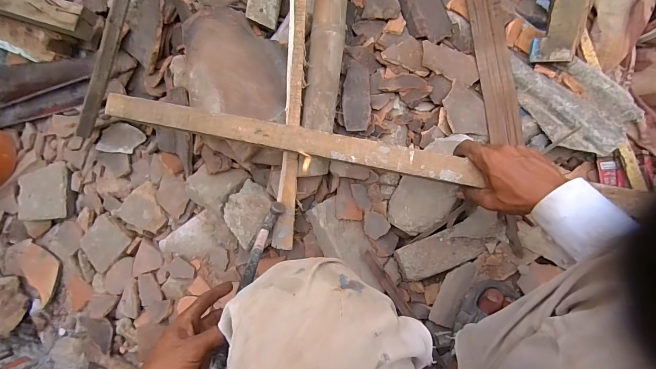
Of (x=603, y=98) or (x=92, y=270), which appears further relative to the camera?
(x=92, y=270)

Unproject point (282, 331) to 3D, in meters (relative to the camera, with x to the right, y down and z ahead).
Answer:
(-0.025, 0.083, 0.185)

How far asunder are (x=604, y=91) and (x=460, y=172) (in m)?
0.305

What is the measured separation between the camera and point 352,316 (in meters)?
0.187

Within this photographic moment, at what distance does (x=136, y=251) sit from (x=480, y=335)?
28.37 inches

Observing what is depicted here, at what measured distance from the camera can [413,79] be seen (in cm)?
60.1

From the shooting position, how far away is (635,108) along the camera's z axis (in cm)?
50.5

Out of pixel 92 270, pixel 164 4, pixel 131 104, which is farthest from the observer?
pixel 92 270

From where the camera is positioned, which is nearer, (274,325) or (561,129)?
(274,325)

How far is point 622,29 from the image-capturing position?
51.6cm

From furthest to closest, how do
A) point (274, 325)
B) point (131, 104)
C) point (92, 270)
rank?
point (92, 270)
point (131, 104)
point (274, 325)

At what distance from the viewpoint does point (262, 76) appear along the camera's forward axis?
0.615m

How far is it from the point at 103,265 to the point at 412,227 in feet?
2.355

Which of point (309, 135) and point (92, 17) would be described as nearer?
point (309, 135)

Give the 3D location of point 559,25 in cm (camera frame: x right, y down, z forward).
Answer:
(37.0, -25.5, 52.5)

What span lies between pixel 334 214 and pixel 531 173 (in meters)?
0.315

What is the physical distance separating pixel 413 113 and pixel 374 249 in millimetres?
261

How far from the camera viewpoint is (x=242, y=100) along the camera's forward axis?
608 mm

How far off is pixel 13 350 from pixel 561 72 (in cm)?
136.3

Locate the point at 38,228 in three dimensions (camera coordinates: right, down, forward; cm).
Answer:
(-74.5, 11.3, 84.7)

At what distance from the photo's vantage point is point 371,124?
0.599 meters

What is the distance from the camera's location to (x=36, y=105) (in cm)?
84.8

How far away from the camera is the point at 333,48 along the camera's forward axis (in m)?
0.518
